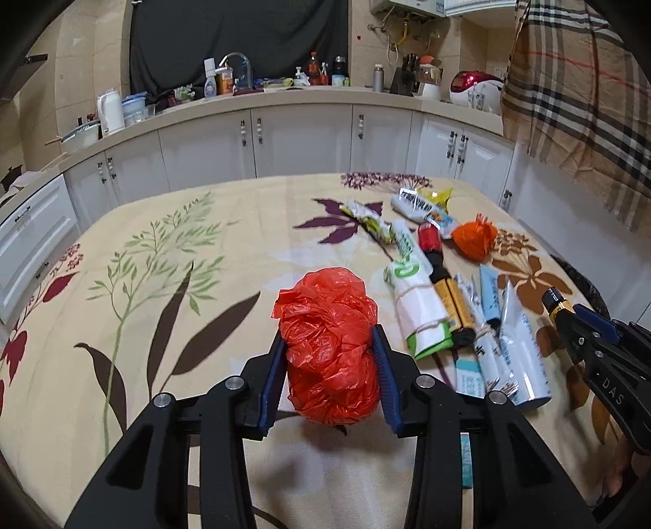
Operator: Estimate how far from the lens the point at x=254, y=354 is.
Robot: 6.1 in
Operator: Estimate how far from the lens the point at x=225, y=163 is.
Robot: 38.0 in
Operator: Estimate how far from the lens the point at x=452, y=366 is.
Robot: 5.8 in
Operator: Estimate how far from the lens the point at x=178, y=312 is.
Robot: 7.0 in
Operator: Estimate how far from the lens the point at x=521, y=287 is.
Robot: 8.0 in
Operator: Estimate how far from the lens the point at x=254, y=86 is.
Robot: 45.0 in
